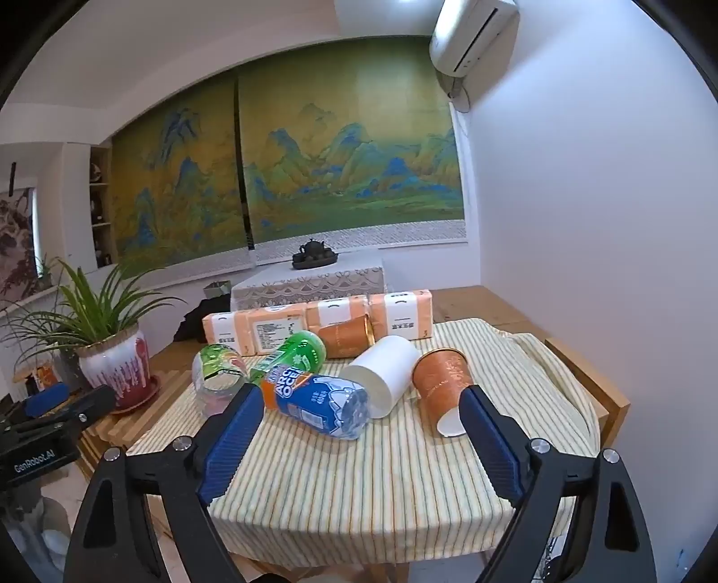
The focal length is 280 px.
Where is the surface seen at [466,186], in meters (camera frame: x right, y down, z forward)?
(0.710, -0.830, 1.631)

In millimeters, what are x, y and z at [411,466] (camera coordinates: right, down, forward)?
(49, 151, 235)

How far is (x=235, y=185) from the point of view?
5.421 ft

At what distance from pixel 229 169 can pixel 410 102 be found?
1.328m

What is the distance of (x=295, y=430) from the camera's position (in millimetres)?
303

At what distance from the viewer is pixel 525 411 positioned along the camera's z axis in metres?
0.268

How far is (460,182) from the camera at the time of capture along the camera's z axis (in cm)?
162.7

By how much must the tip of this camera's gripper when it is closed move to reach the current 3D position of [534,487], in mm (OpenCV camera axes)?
(44, 9, -80)

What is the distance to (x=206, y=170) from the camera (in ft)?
5.277

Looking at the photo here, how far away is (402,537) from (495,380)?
245mm

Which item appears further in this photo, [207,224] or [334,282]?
[207,224]

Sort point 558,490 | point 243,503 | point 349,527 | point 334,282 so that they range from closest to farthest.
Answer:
point 558,490 < point 349,527 < point 243,503 < point 334,282

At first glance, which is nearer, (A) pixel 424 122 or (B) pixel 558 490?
(B) pixel 558 490

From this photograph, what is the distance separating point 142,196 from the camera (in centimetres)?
165.1

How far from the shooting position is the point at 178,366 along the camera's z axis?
1.193 metres

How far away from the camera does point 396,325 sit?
1.587 ft

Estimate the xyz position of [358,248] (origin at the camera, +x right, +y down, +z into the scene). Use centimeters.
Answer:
(-1.2, -41.1, 181.3)

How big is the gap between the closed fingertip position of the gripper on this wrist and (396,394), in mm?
176

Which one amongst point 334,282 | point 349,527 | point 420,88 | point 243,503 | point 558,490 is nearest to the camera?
point 558,490

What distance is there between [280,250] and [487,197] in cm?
140.6

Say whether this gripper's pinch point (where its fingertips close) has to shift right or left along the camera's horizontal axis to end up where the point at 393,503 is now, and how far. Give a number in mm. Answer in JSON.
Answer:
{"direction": "right", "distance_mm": 28}

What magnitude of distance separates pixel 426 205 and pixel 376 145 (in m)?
0.524

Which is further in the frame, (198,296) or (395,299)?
(198,296)

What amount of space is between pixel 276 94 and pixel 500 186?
1602 mm

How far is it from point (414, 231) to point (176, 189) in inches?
72.41

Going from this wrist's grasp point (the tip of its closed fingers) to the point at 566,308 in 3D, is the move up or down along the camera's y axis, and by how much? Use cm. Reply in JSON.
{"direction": "up", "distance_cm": 4.5}

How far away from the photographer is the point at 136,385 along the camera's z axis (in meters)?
0.366
